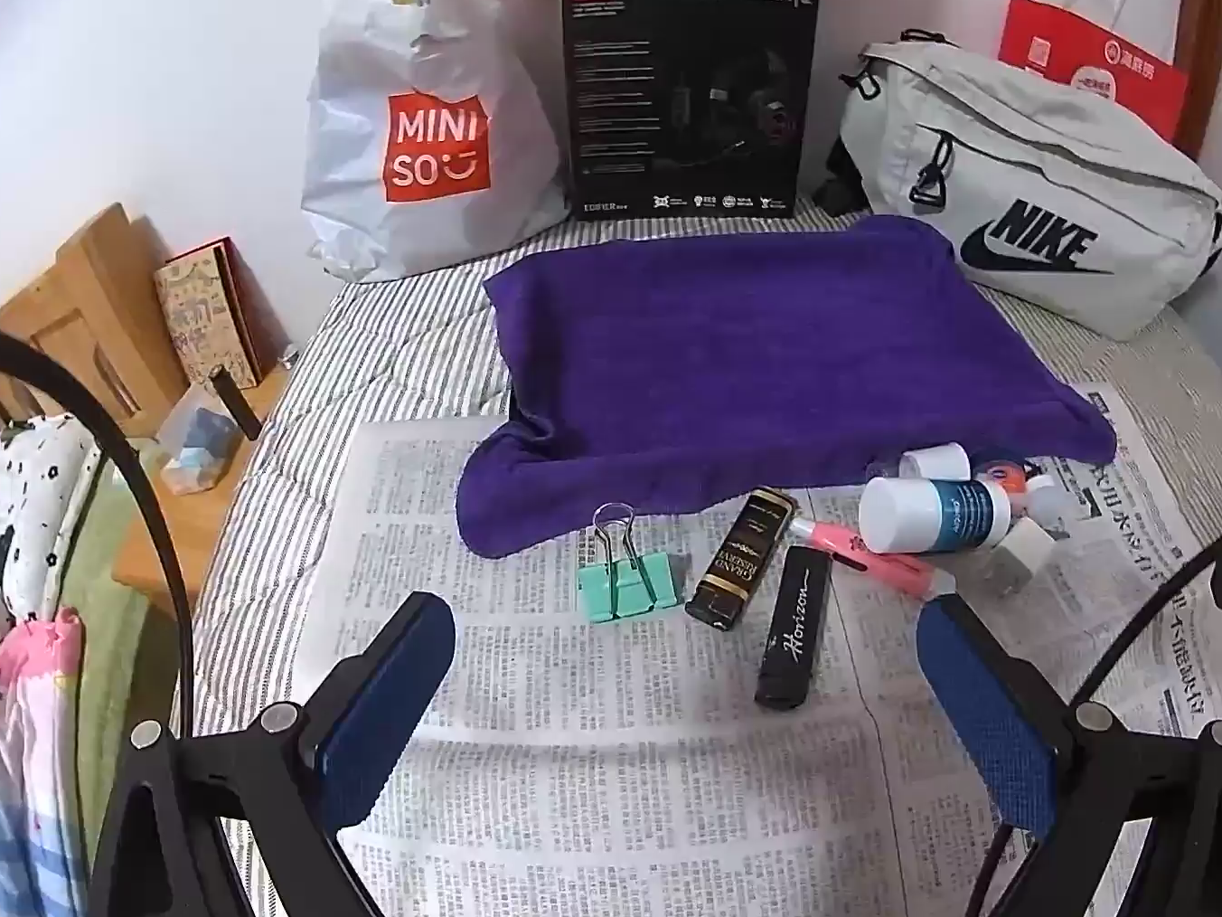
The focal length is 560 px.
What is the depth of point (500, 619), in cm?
24.0
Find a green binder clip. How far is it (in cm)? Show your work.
Position in the image: (637, 584)
Opposite edges: (581, 568), (661, 551)
Apparent span = √((661 - 581)² + (568 - 551)²) = 82 px
Actual span ≈ 3.7 cm
Distance from the camera = focal length · actual span / apparent span = 560 · 3.7 / 82 = 25.3 cm
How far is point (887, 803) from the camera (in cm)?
18.1
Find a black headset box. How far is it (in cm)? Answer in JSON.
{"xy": [687, 74], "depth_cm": 38.9}
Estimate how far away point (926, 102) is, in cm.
36.7
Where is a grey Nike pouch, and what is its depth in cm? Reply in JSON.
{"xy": [1054, 193], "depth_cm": 35.4}
